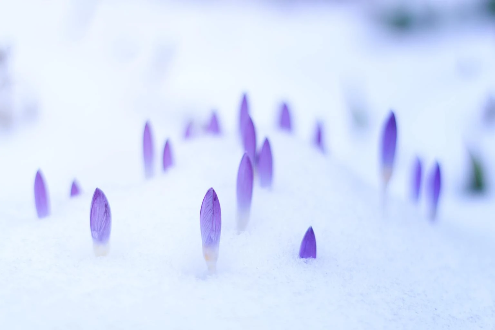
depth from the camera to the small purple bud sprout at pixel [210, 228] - 15.6 inches.
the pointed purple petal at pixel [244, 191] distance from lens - 17.1 inches.
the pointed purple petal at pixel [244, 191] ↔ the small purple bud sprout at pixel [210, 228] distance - 1.8 inches.
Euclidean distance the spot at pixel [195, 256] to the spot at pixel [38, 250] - 3.8 inches.
